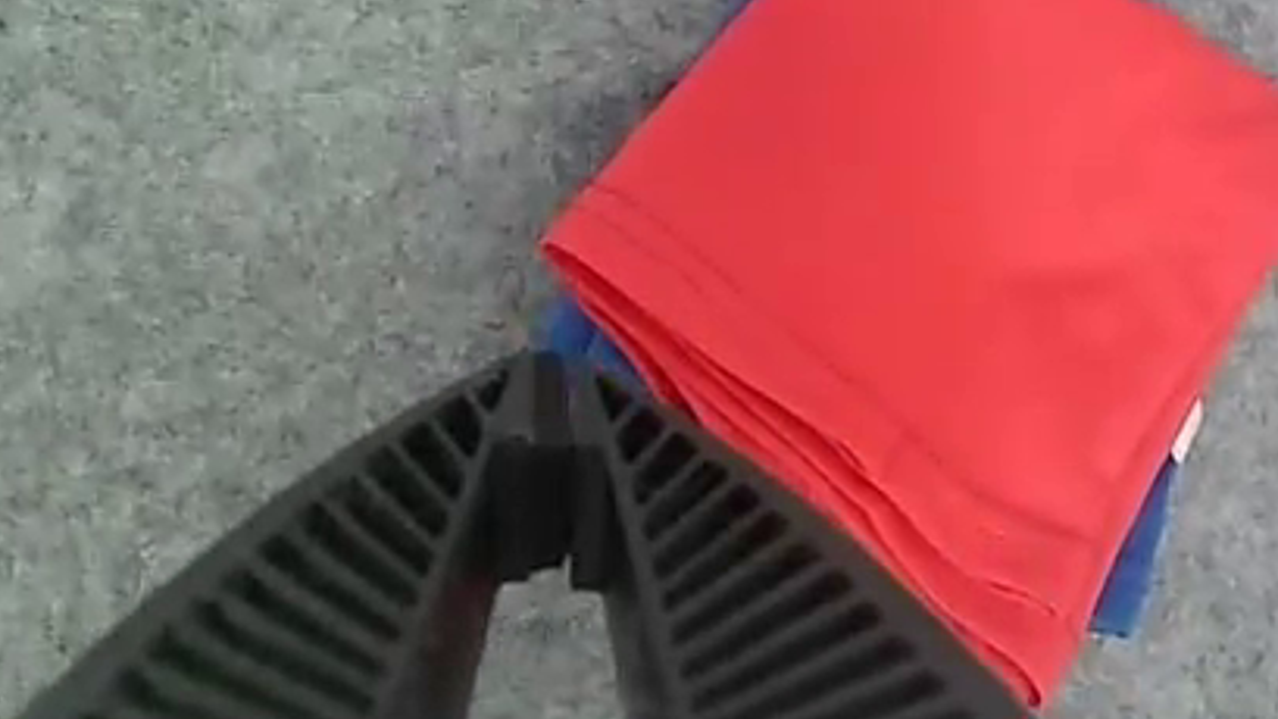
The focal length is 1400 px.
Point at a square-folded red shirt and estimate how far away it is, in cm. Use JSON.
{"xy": [935, 242], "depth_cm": 33.4}
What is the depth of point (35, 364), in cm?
31.6
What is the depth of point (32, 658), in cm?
30.2
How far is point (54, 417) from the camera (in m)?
0.315
